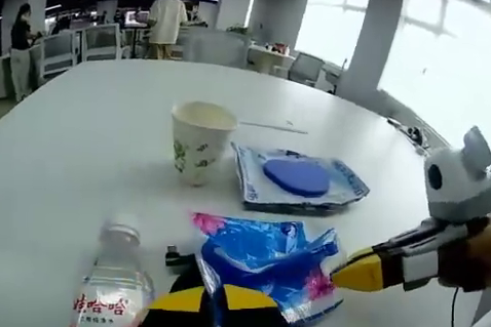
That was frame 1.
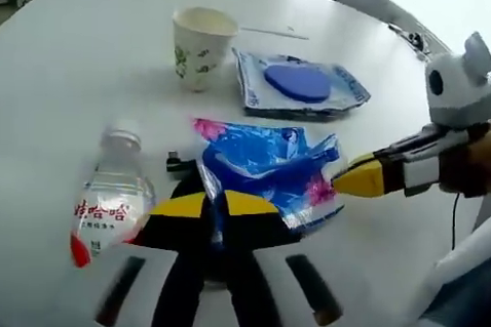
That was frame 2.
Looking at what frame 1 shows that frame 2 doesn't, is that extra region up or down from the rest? up
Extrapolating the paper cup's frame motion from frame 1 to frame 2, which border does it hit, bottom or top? top
